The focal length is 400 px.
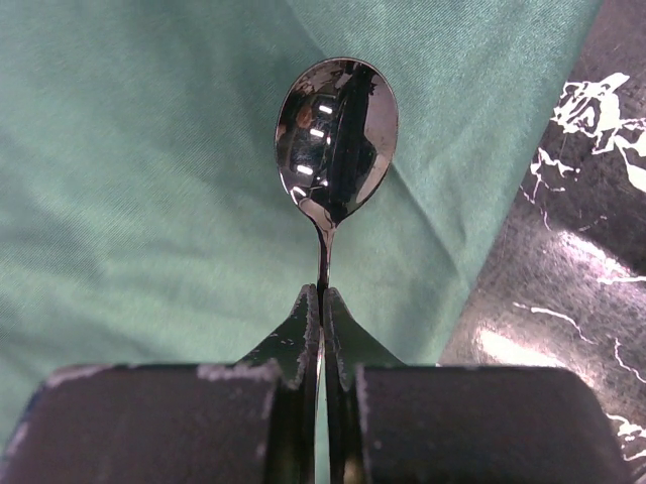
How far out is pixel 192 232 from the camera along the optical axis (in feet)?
0.511

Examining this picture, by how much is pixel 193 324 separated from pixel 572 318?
174 mm

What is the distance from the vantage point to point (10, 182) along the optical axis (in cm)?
14.3

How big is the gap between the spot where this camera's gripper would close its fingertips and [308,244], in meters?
0.024

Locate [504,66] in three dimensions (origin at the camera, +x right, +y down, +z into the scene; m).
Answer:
(0.062, -0.063, 0.137)

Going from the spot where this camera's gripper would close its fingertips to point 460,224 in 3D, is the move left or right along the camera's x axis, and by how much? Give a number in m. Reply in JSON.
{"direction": "right", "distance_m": 0.056}

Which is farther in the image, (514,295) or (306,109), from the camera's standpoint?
(514,295)

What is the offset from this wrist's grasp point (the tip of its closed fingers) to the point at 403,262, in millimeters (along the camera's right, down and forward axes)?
(34, -13, 17)

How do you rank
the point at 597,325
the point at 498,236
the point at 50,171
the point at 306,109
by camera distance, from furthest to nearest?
the point at 597,325
the point at 498,236
the point at 50,171
the point at 306,109

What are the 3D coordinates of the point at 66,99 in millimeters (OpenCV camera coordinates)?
(-89, -50, 133)

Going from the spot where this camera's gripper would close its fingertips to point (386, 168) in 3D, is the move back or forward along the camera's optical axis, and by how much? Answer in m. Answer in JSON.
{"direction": "back", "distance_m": 0.024}

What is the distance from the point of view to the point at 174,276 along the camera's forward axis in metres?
0.163

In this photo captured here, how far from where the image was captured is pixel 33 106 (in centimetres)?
13.3

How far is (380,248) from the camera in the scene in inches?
6.43

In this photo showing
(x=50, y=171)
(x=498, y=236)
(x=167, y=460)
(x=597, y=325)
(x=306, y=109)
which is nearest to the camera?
(x=167, y=460)

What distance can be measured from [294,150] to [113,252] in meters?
0.089

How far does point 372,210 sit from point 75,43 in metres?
0.116

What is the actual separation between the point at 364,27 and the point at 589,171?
104 mm

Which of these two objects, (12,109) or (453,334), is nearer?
(12,109)

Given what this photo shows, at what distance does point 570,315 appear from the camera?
0.183m

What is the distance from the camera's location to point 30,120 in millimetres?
135

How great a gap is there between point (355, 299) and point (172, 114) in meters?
0.103

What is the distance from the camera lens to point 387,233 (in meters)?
0.161

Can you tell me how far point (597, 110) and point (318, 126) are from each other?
0.108m

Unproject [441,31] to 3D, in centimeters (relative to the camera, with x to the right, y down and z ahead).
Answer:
(3.8, -7.2, 13.2)

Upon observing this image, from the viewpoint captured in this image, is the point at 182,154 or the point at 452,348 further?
the point at 452,348

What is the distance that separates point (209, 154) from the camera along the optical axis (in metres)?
0.144
